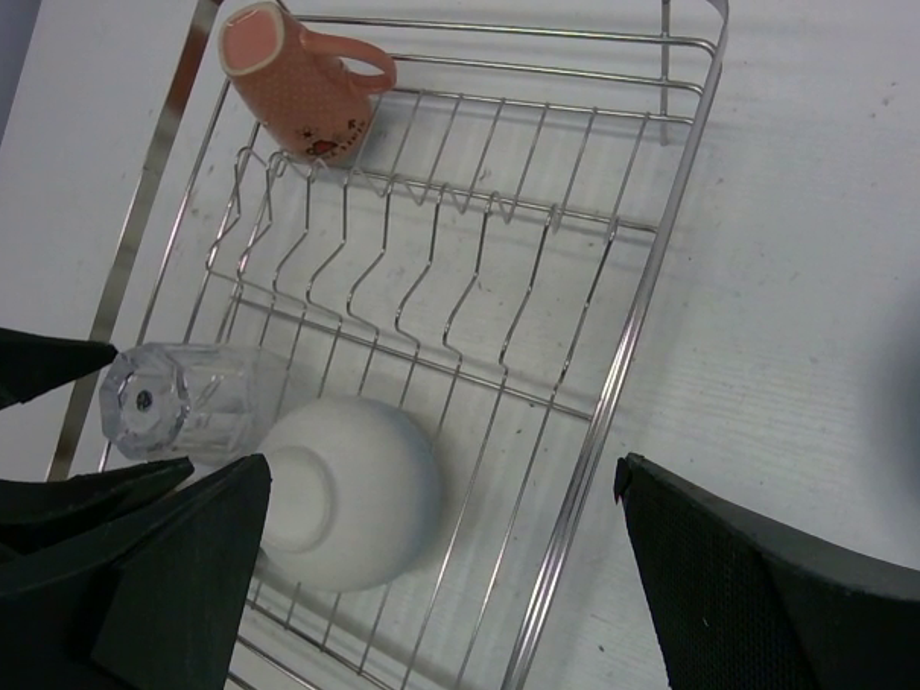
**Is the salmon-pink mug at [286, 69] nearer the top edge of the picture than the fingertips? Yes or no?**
yes

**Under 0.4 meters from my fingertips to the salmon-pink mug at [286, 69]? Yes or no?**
yes

